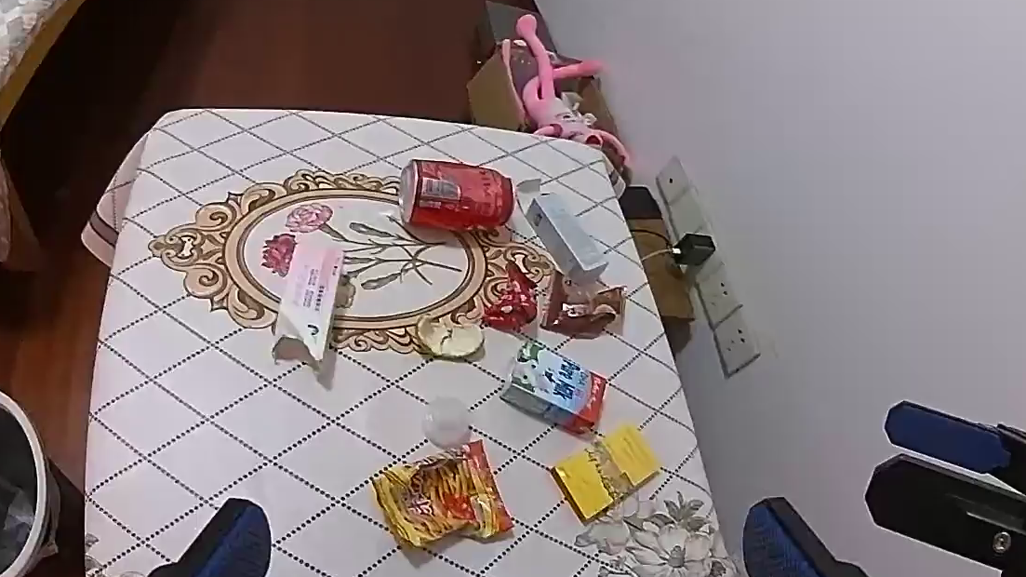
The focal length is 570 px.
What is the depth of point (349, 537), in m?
0.407
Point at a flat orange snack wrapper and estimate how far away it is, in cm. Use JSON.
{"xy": [444, 504], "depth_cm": 43.8}
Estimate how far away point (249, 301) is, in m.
0.472
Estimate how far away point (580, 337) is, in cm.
57.6
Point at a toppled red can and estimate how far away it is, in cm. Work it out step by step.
Pixel: (458, 193)
Endpoints: (398, 192), (515, 202)
Span in pixels = √((515 − 398)² + (202 − 192)²) = 117 px
Real span ≈ 11.7 cm
Distance from the camera = focal length × real span ÷ span in pixels = 570 × 11.7 ÷ 117 = 57.0 cm
